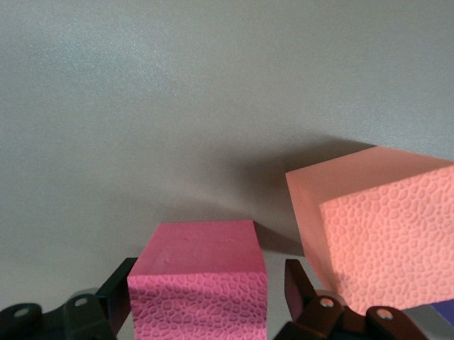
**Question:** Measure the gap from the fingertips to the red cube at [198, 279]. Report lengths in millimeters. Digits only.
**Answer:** 51

